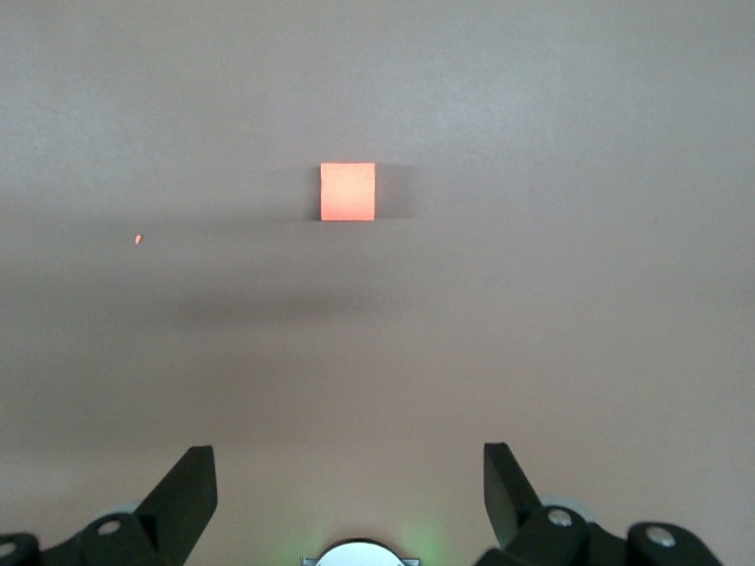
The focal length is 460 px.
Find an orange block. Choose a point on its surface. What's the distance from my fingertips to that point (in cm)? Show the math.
Where the fingertips would meet: at (350, 451), depth ≈ 16.4 cm
Orange block: at (347, 195), depth ≈ 50.3 cm
Forward = object depth - fingertip depth = 50.3 - 16.4 = 33.9 cm
Right of the fingertips ≈ -2.6 cm
Down from the fingertips ≈ -15.9 cm
Straight-line distance = √(forward² + right² + down²) = √(33.9² + (-2.6)² + (-15.9)²) = 37.5 cm
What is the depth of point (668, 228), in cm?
56.5
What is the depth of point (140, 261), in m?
0.59
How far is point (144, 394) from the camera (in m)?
0.64
